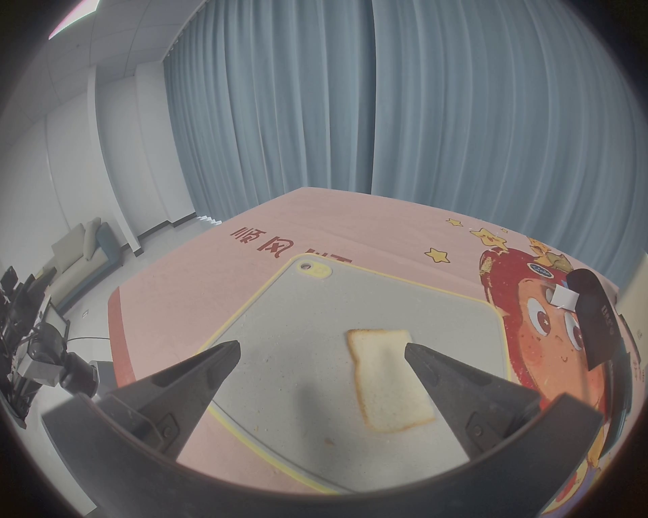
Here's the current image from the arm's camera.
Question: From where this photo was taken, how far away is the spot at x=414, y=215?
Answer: ~13.3 inches

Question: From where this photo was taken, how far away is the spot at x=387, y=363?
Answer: ~4.6 inches

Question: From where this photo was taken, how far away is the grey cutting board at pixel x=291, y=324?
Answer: ~6.0 inches

